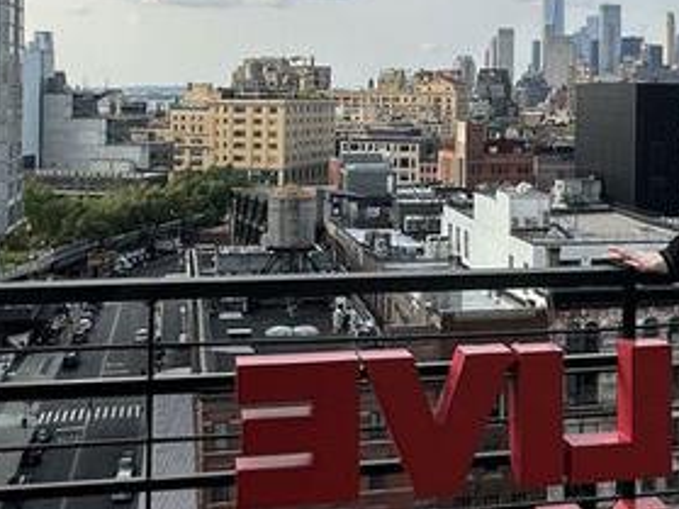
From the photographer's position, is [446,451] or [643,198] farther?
[643,198]

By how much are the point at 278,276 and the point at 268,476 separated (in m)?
0.49

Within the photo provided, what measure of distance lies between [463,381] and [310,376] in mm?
395

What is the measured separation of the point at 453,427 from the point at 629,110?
2674 inches

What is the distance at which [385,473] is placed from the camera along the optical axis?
3078mm

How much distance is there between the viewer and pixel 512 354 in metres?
2.96

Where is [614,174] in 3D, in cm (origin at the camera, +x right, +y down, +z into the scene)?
(1678, -490, 7081)

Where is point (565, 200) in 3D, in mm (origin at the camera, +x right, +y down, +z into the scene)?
(11085, -2622, 56937)

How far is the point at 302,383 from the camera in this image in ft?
9.26

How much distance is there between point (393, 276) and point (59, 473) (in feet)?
156

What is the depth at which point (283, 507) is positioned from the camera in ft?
9.15

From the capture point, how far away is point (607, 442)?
9.95 ft

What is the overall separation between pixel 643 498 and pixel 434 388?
25.0 inches

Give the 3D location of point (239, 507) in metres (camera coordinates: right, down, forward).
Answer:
(-0.23, 0.59, 2.75)

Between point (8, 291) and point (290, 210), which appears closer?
point (8, 291)

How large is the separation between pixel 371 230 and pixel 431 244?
949 cm

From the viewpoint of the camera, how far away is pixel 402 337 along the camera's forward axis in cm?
284

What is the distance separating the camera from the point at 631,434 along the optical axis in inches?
120

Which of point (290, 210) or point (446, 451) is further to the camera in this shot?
point (290, 210)

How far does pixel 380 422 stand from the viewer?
9.90ft

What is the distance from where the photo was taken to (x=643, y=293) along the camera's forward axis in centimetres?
319
